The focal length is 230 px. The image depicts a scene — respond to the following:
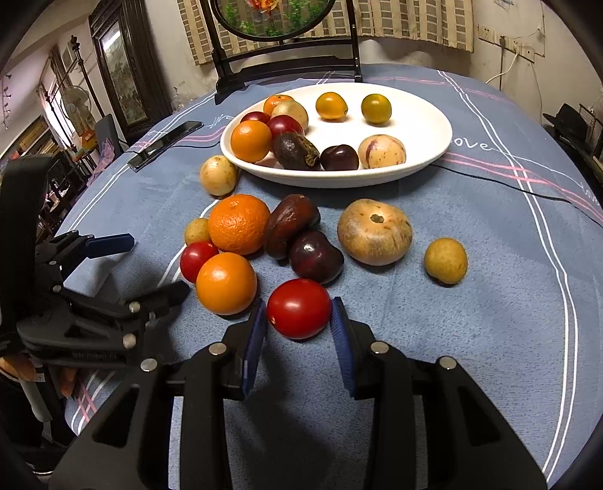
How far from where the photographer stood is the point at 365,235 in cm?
12.2

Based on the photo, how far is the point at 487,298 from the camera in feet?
0.343

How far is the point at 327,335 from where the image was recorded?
116 millimetres

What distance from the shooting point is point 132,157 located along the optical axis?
1.158 ft

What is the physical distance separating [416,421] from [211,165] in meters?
0.239

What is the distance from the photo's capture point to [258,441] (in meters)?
0.084

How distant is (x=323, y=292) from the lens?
0.111 m

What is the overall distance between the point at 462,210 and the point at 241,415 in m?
0.204

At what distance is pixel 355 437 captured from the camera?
0.261 feet

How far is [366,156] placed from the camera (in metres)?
0.169

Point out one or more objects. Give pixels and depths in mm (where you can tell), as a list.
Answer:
- lone tan fruit (446, 260): 110 mm
- thin black cable (528, 192)
- red tomato (299, 308): 103 mm
- dark wooden mirror stand (286, 60)
- white oval plate (426, 158): 144 mm

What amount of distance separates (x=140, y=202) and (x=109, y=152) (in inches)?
74.78

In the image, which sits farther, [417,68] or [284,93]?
[417,68]

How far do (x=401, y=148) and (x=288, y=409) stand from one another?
193 mm

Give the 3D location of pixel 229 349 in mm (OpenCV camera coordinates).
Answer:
(-25, 37, 75)

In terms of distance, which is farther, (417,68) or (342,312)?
(417,68)

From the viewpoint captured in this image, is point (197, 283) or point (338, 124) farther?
point (338, 124)

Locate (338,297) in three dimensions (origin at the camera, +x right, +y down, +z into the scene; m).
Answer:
(0.021, 0.027, 0.118)
